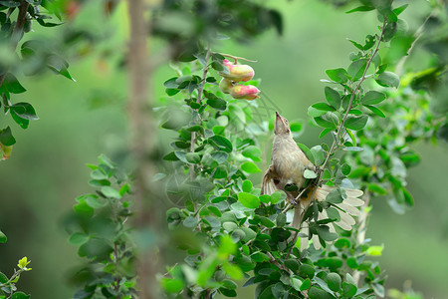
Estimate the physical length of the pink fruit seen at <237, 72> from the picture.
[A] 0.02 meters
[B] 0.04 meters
[B]
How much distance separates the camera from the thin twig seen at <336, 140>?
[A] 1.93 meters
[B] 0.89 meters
[B]
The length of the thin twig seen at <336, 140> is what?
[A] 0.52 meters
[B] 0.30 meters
[B]
